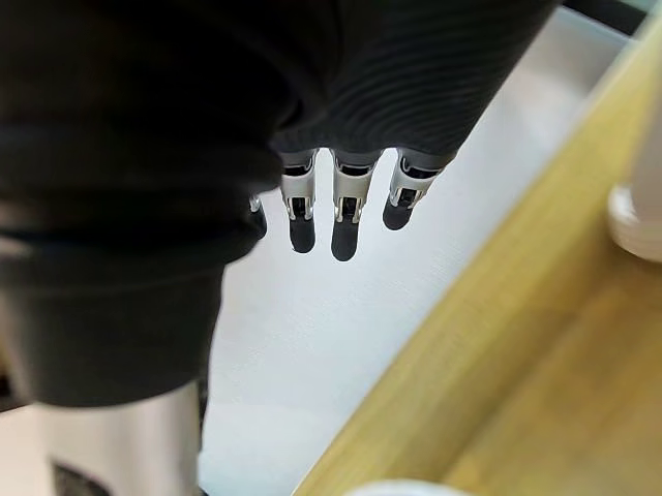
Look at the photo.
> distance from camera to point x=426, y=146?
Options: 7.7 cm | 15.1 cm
7.7 cm
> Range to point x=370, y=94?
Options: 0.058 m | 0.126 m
0.058 m
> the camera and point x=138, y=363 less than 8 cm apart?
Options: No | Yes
Yes
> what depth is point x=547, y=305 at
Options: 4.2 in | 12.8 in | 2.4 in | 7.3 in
7.3 in
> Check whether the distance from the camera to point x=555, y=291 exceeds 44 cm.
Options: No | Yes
No
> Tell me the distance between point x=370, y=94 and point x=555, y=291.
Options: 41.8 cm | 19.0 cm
19.0 cm
